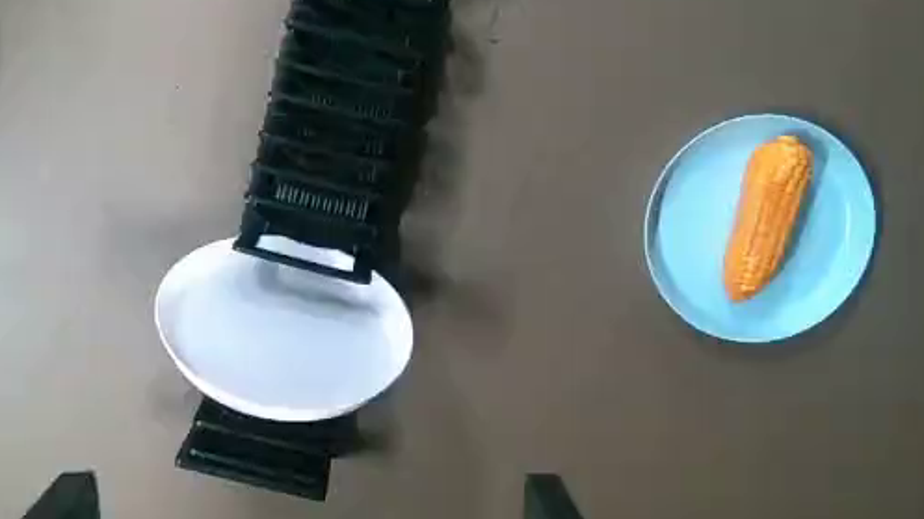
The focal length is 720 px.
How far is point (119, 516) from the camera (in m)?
0.636
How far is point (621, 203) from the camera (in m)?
0.593
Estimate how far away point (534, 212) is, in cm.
59.5
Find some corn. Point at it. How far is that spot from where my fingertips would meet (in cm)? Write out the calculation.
Where the fingertips would meet: pixel (316, 480), depth ≈ 15.6 cm
Corn: pixel (763, 212), depth ≈ 55.1 cm
Ahead = object depth - fingertip depth = 55.1 - 15.6 = 39.5 cm
Right of the fingertips ≈ 32.3 cm
Down from the fingertips ≈ -6.6 cm
Total distance = √(ahead² + right² + down²) = √(39.5² + 32.3² + (-6.6)²) = 51.4 cm
